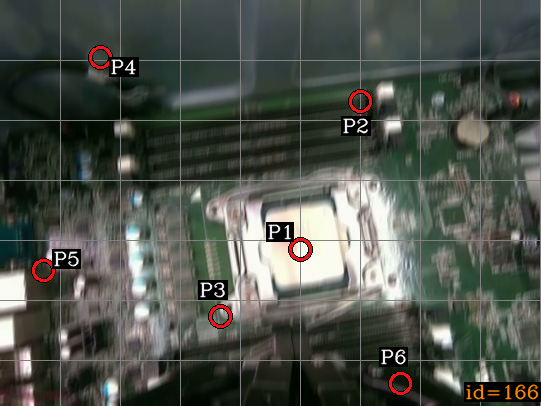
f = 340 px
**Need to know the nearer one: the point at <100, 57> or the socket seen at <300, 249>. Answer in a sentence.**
Of the socket seen at <300, 249> and the point at <100, 57>, the one nearer the lens is the point at <100, 57>.

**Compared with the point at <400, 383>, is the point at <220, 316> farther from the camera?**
Yes

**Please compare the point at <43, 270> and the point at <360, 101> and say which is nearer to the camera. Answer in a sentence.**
Between the point at <43, 270> and the point at <360, 101>, the one closer to the camera is the point at <43, 270>.

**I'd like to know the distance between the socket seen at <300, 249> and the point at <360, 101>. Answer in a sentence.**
The segment joining the socket seen at <300, 249> and the point at <360, 101> has a length of 9.5 cm.

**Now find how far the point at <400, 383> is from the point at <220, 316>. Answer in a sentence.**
The real-world distance between the point at <220, 316> and the point at <400, 383> is approximately 10.9 cm.

